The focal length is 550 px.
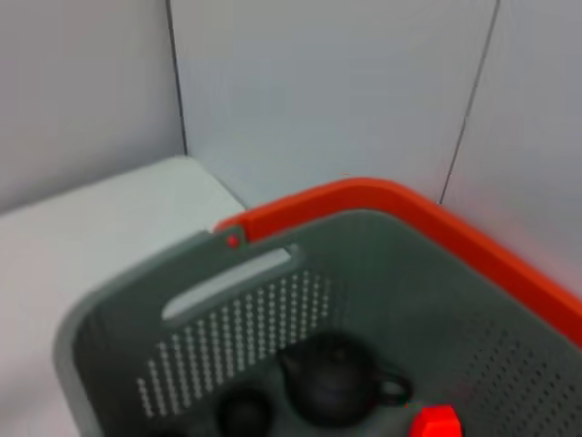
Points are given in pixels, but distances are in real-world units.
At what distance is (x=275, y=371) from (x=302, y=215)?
0.162m

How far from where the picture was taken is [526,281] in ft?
1.086

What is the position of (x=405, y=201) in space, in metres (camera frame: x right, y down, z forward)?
(0.075, -0.013, 0.380)

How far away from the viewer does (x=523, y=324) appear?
0.346 m

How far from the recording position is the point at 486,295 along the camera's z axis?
35.9 cm

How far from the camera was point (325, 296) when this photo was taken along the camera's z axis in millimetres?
450

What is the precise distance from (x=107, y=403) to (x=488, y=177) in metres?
0.272

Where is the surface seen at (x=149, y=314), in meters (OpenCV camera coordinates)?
(-0.090, 0.058, 0.340)

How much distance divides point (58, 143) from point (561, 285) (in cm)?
52.7

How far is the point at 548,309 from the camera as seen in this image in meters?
0.328

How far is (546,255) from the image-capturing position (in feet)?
1.109

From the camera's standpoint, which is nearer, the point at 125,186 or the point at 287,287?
the point at 287,287

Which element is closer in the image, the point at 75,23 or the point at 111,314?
the point at 111,314

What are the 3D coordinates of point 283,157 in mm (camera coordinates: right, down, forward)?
(-13, -63, 541)

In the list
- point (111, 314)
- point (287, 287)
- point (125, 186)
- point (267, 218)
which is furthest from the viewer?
point (125, 186)

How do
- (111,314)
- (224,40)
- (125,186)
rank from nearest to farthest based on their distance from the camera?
(111,314) → (224,40) → (125,186)

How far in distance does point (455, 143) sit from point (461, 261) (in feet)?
0.255

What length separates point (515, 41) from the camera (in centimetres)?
29.8

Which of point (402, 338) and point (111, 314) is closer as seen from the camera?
point (111, 314)

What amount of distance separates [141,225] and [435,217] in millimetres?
367

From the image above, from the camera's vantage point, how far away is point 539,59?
292mm

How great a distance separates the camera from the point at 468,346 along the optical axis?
0.392 m

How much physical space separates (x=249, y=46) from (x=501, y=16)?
0.869 ft
